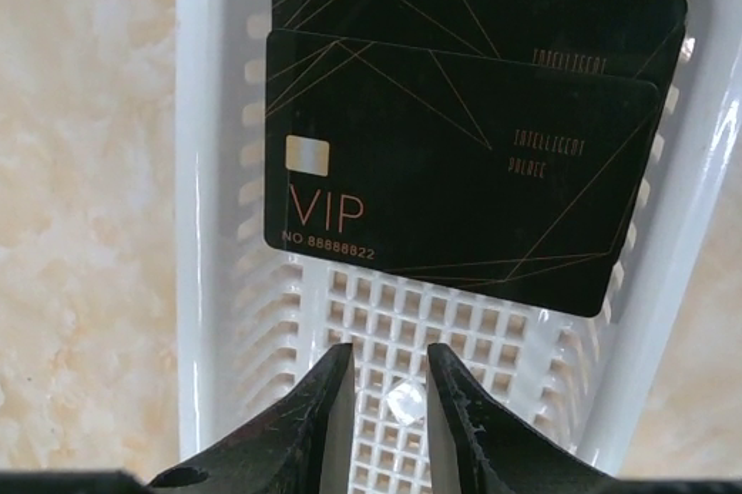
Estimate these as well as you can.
| the black credit card at x=453, y=167 breadth (cm) | 5 |
| the black credit card at x=453, y=167 major axis length (cm) | 9 |
| depth at the black credit card at x=453, y=167 (cm) | 14 |
